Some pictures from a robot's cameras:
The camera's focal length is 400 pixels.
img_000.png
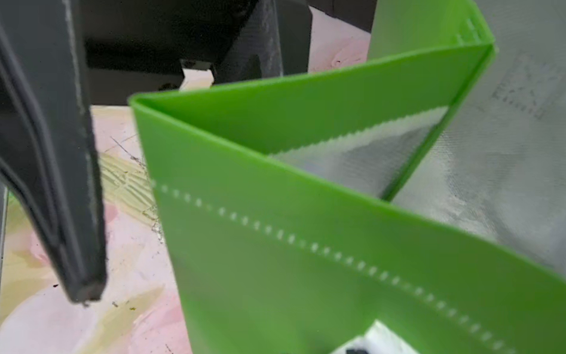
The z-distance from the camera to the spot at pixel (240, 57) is 5.9 inches.
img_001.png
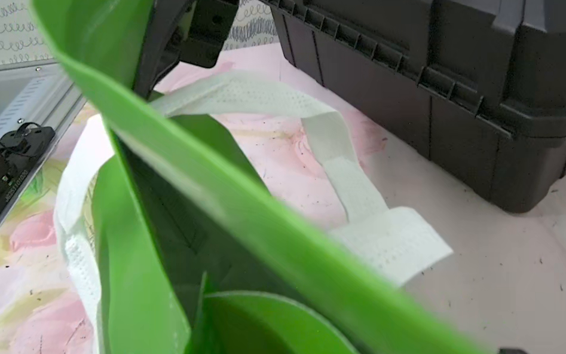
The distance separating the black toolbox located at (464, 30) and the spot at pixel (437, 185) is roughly 5.8 inches.
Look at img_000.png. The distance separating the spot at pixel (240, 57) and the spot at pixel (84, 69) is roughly 2.5 inches.
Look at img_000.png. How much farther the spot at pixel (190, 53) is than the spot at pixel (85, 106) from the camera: 2.5 inches.
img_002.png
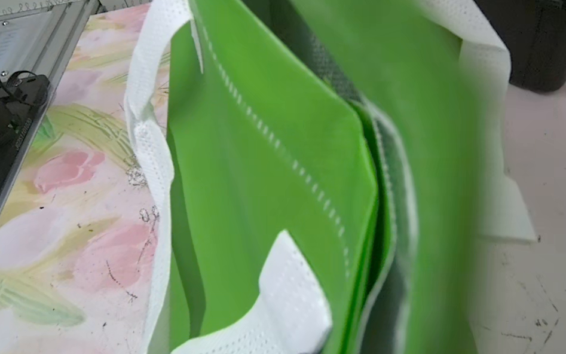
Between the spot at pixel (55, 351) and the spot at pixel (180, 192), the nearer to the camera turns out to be the spot at pixel (180, 192).
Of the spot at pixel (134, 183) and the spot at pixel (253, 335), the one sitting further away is the spot at pixel (134, 183).
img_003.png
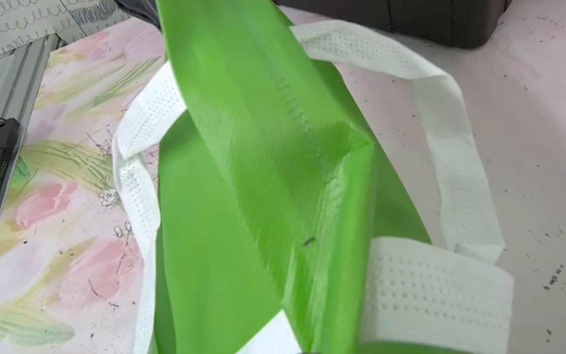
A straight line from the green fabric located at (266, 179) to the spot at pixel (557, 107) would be 12.6 inches long.
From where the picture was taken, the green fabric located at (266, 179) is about 4.2 inches away.
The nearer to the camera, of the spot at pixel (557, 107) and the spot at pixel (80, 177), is the spot at pixel (557, 107).
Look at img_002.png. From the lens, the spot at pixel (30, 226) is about 15.1 inches away.
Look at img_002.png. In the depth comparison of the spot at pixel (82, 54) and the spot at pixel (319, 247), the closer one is the spot at pixel (319, 247).
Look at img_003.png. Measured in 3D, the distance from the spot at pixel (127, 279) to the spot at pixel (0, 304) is 4.9 inches.
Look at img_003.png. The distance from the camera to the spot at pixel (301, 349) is 3.4 inches.
